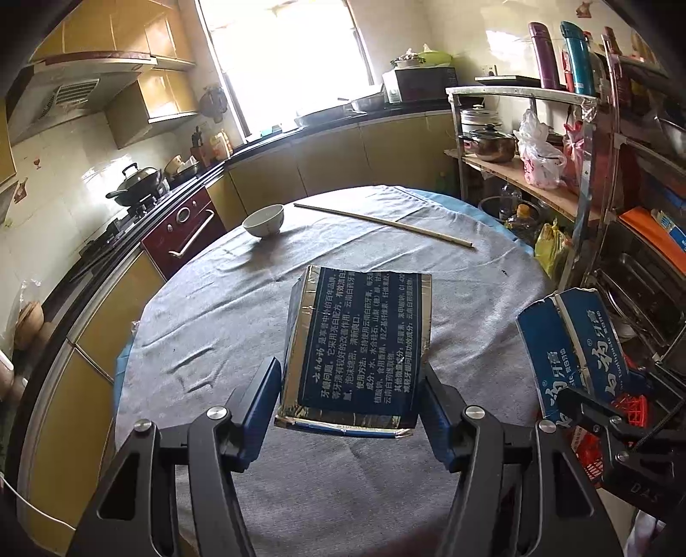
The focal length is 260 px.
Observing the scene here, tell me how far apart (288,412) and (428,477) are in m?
0.19

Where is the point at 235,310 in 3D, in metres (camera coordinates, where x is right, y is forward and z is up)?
(-0.197, 0.457, -0.031)

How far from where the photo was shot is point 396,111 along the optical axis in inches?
50.72

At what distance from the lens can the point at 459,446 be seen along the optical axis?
0.06 metres

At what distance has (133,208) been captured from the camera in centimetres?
93.7

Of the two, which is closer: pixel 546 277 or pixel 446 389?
pixel 446 389

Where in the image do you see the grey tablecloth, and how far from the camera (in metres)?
(206,334), 0.427 metres

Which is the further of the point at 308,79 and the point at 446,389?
the point at 308,79

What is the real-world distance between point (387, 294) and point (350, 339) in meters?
0.03

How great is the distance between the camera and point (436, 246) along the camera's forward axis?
0.44 metres

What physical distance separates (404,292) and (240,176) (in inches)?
66.62

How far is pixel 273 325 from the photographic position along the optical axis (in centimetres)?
40.1

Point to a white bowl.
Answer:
(264, 221)

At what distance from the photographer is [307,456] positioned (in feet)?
0.77

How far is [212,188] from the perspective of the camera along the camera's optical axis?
1220 millimetres

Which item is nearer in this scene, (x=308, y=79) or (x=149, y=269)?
(x=149, y=269)

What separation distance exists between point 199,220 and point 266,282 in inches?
31.92

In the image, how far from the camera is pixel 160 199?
3.244ft

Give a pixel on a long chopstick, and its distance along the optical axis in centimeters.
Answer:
[392, 223], 53.4 centimeters

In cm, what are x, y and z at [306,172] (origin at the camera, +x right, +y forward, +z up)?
(-22.3, 148.8, 74.8)

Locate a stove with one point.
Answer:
[107, 239]
